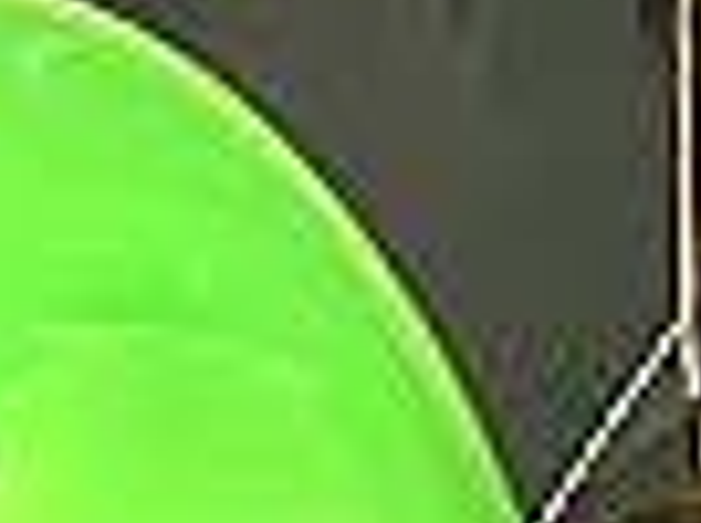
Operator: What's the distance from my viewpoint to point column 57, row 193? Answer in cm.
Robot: 17.0 centimetres
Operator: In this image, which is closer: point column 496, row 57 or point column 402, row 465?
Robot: point column 402, row 465
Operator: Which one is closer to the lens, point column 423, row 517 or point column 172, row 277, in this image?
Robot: point column 423, row 517
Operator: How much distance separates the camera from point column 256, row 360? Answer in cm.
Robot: 17.0 centimetres
